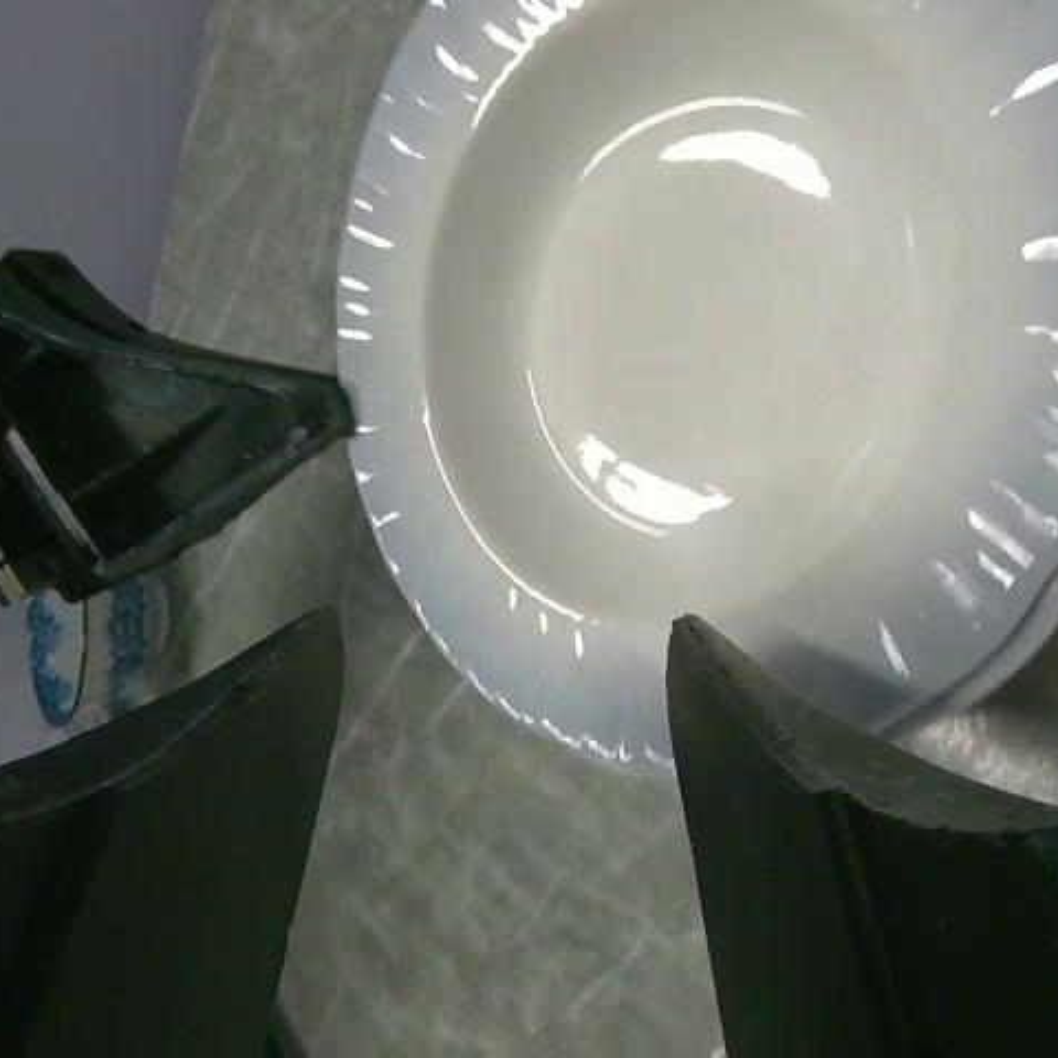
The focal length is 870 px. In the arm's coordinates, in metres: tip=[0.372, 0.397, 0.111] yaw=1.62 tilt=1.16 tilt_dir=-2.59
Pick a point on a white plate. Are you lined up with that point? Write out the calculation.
White plate: pixel (757, 314)
Where the gripper would land if lowered vertically: (799, 615)
Error right in the image ≈ 0.011 m (measured in the arm's xy plane; from this camera angle, the point appears left of the landing spot)
Error up in the image ≈ 0.066 m
Image right, in the arm's axes = (cos(yaw), sin(yaw)) = (cos(1.62), sin(1.62)) = (-0.049, 0.999)
Image up, in the arm's axes = (-sin(yaw), cos(yaw)) = (-0.999, -0.049)
Move = error right · image right + error up · image up = 0.011 · (-0.049, 0.999) + 0.066 · (-0.999, -0.049) = (-0.066, 0.008) m
Target = tip + move = (0.372, 0.397) + (-0.066, 0.008) = (0.306, 0.405) m
Distance to move = √((-0.066)² + 0.008²) = 0.066 m
Lined up (within 0.02 m)? 0.066 ≥ 0.02, so no
